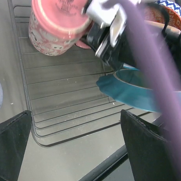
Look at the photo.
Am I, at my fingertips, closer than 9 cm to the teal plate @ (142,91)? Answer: no
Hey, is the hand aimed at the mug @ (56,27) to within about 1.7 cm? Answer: no
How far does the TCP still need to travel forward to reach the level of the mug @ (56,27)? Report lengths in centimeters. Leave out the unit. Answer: 11.0
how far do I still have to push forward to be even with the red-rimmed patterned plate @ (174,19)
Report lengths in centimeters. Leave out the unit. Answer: 24.7
